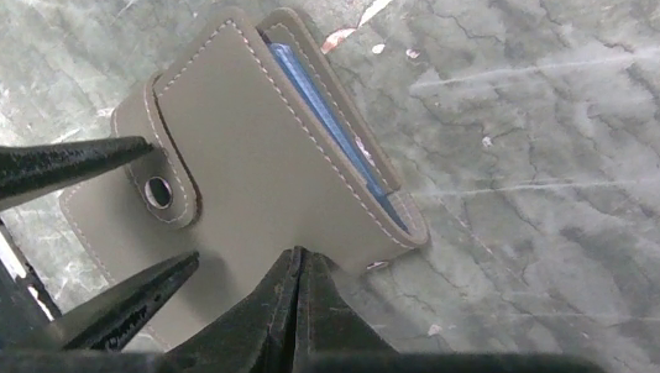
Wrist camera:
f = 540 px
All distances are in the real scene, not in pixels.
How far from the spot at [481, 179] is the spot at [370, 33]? ~47 millimeters
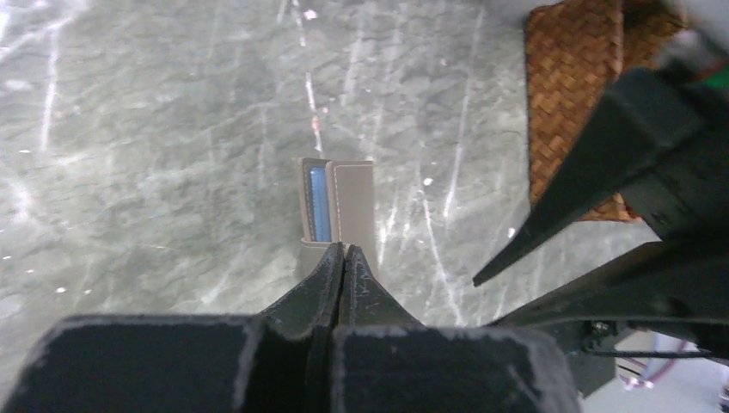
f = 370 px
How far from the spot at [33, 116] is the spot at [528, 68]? ~353 millimeters
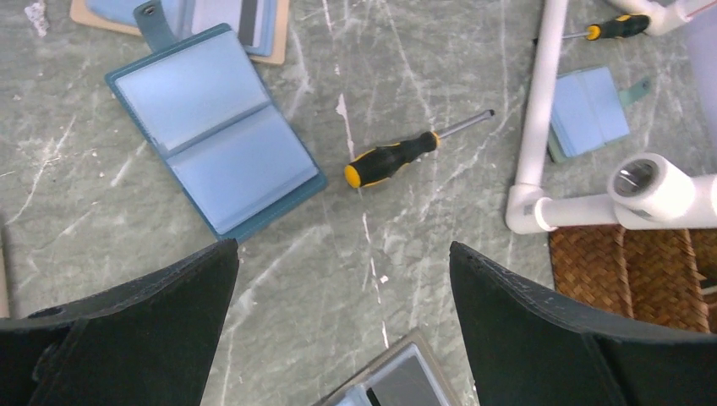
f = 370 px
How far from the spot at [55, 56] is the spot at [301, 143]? ~189 millimeters
